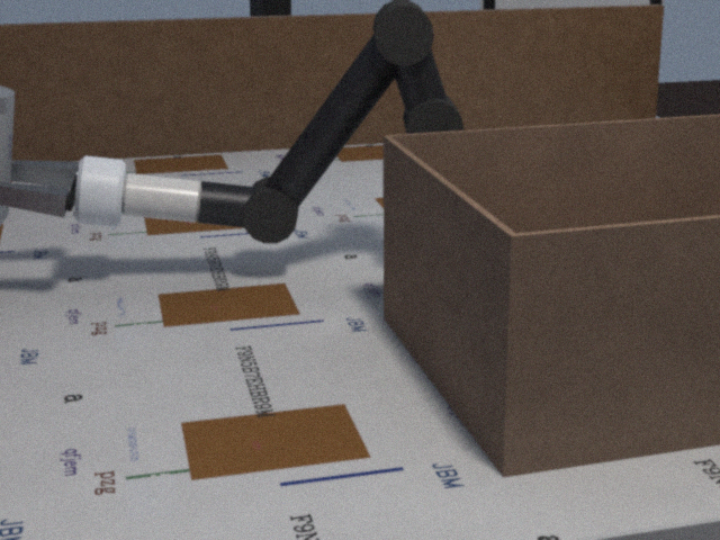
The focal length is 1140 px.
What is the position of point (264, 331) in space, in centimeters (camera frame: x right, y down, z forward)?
(-8.4, 5.4, 101.7)

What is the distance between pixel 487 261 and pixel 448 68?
0.988 m

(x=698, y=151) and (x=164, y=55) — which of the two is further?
(x=164, y=55)

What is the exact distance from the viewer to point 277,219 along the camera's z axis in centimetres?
110.7

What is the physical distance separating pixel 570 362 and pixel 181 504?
0.884 ft

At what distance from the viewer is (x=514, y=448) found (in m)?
0.760

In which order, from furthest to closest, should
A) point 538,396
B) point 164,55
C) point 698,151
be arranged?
point 164,55 → point 698,151 → point 538,396

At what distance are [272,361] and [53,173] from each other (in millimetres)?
332

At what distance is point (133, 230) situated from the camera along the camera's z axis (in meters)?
1.309

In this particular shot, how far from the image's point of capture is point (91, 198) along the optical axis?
3.523 ft

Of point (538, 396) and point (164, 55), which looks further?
point (164, 55)

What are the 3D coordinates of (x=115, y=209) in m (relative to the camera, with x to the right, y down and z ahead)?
(-0.229, -0.056, 1.081)

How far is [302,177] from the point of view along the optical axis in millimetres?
1095

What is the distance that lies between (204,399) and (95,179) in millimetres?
292

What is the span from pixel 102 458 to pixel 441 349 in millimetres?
262

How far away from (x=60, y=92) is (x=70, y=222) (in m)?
0.319

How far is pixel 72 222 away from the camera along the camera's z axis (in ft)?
4.397

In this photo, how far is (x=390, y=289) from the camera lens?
1.006m

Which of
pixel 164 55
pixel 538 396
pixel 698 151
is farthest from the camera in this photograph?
pixel 164 55

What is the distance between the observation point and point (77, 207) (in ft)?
3.537

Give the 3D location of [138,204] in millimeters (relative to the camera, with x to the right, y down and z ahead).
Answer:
(-210, -62, 1094)

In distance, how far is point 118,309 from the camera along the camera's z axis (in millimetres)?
1071

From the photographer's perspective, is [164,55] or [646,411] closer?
[646,411]
